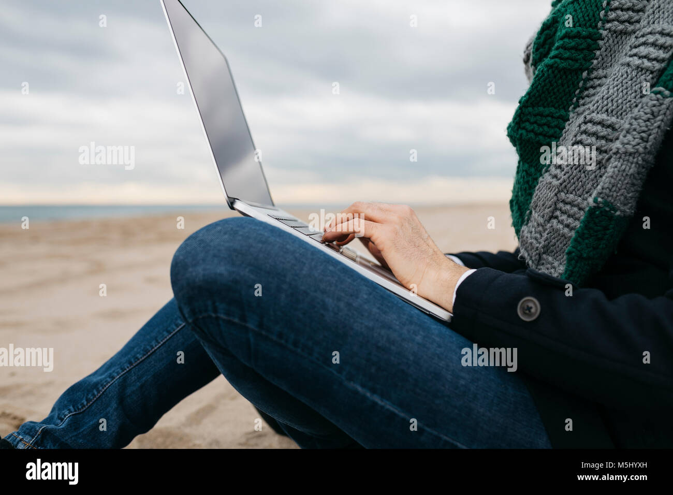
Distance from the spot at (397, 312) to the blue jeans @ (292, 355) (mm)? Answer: About 126 mm.
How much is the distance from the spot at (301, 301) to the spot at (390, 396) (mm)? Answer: About 142 mm.
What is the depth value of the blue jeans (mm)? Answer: About 624 mm.
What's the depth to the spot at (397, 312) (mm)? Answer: About 632 mm.
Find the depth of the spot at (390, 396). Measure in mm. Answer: About 617 mm.
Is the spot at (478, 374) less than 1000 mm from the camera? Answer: Yes.
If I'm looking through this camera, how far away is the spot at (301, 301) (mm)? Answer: About 610 mm.
